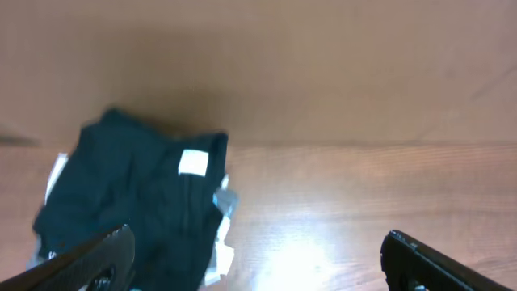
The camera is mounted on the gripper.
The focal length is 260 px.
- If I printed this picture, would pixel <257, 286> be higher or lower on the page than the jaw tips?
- In the picture, pixel <257, 286> appears lower than the jaw tips.
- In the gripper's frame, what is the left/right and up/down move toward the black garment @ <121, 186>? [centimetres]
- Aligning the claw with the black garment @ <121, 186> in the gripper's frame takes 18.0 cm left and 12.5 cm down.
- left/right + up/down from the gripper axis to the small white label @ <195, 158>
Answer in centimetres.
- It's 8.5 cm left and 9.4 cm down in the gripper's frame.
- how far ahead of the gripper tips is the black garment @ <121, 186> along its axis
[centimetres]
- Estimated 21.2 cm.
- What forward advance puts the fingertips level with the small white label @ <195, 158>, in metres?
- Still 0.233 m.
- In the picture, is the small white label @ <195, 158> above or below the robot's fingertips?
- The small white label @ <195, 158> appears above the robot's fingertips in the picture.
